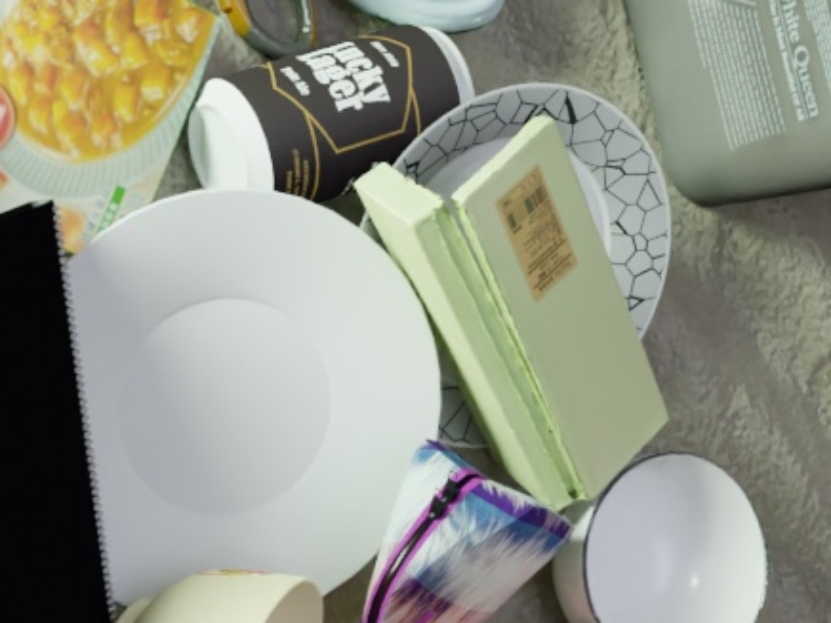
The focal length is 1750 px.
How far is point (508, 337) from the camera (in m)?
0.80
